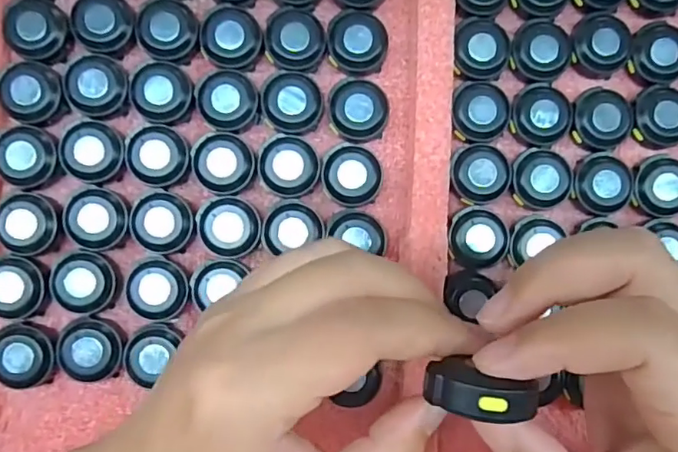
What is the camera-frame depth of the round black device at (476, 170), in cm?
27.5
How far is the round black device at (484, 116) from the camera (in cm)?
27.6
